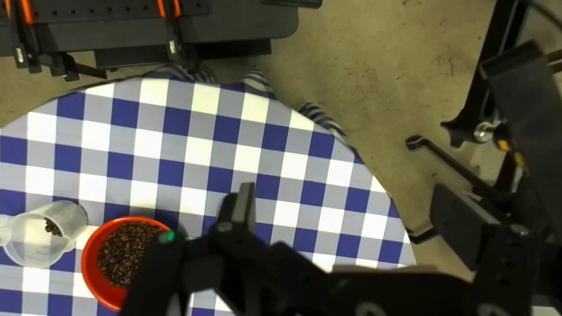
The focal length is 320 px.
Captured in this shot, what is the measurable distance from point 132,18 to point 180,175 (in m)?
0.25

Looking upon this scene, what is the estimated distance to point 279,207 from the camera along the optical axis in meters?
0.56

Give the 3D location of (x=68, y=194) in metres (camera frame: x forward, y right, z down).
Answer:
(0.527, -0.347, 0.061)

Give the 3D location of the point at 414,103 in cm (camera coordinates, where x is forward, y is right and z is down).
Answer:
(129.0, 53.6, -21.6)

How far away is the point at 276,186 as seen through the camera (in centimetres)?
55.2

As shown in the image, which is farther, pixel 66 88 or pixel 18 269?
pixel 66 88

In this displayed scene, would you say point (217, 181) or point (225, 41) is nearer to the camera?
point (225, 41)

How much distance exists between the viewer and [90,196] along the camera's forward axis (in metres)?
0.53

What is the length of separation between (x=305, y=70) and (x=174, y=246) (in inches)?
46.85

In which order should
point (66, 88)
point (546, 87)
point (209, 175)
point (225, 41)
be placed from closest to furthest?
point (546, 87)
point (225, 41)
point (209, 175)
point (66, 88)

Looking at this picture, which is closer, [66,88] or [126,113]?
[126,113]

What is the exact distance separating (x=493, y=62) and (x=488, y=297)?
0.625ft

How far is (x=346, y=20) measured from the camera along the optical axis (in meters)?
1.21

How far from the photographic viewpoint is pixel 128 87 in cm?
50.7

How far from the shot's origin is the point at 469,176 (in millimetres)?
1046

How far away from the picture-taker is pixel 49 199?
52.7 centimetres

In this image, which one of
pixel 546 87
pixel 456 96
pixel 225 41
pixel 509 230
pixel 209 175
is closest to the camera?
pixel 509 230

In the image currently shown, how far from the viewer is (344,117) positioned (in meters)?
1.28

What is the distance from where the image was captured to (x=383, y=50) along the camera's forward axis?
1243 mm

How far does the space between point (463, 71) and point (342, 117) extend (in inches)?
20.35

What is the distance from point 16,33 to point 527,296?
2.011 feet

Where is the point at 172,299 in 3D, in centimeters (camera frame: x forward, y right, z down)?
(8.5, -2.8, 3.7)

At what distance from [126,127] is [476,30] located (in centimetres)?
133.0
